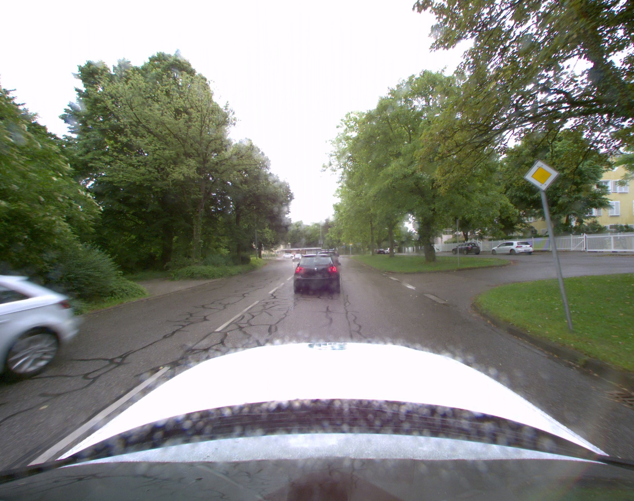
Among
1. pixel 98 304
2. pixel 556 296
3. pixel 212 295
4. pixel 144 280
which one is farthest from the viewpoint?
pixel 144 280

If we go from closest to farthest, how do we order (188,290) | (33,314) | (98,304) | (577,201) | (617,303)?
(33,314) < (98,304) < (617,303) < (188,290) < (577,201)

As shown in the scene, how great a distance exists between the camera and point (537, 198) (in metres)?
26.5

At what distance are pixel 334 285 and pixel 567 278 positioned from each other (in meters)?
7.95

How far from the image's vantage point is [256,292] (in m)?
9.53

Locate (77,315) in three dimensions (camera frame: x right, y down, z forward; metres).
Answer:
(-3.70, 0.99, 3.90)

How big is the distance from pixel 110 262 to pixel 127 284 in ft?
4.98

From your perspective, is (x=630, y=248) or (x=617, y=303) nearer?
(x=617, y=303)

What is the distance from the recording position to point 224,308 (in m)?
6.89

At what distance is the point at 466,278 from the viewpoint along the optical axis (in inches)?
425

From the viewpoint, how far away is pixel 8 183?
5.76 m

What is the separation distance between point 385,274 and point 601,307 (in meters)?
11.2

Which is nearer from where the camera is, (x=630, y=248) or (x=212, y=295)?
(x=212, y=295)

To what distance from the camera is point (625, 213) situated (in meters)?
31.7

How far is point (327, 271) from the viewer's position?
827 cm

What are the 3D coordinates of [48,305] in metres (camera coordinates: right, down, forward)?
(-3.77, 0.77, 3.56)

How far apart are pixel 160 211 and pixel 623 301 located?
21.9 m

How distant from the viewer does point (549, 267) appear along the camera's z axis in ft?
39.6

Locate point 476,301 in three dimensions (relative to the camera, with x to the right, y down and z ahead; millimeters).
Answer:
(4252, 1338, 6400)

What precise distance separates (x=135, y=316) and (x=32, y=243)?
11.9 feet

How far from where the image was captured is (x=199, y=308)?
7056 mm

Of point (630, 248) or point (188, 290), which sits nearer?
point (188, 290)

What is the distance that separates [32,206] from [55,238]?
1.41m
